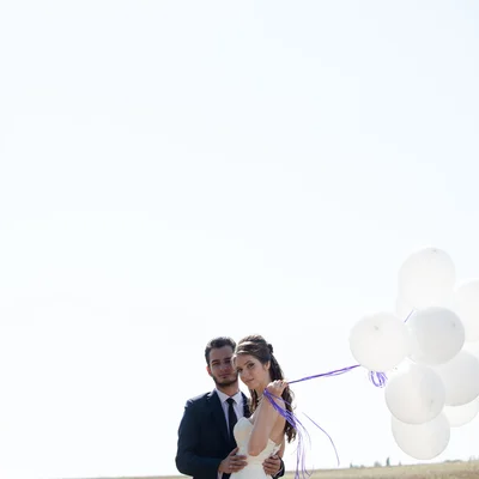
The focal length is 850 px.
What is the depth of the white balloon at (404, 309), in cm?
869.5
